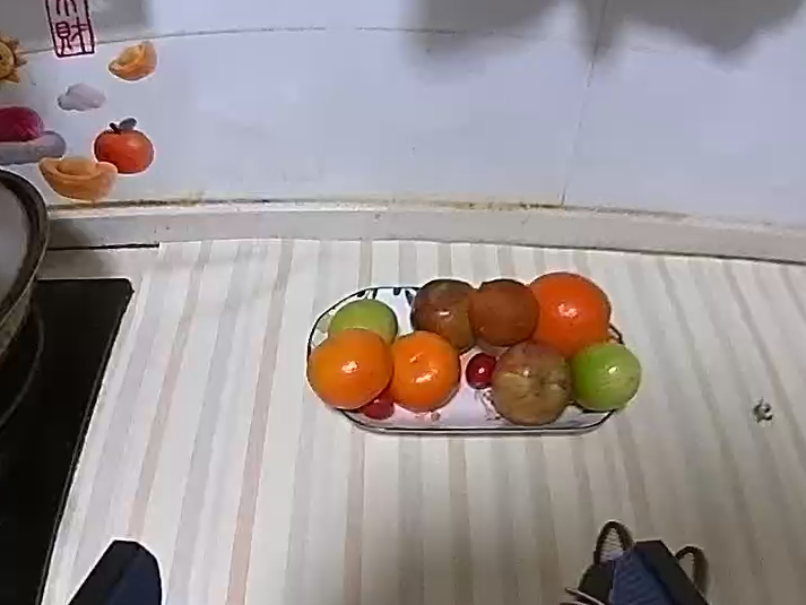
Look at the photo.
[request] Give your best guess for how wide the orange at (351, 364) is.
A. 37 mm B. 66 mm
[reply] B
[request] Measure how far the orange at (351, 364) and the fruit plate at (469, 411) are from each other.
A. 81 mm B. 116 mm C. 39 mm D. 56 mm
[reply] B
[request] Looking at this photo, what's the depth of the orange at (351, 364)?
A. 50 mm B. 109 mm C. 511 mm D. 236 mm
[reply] C
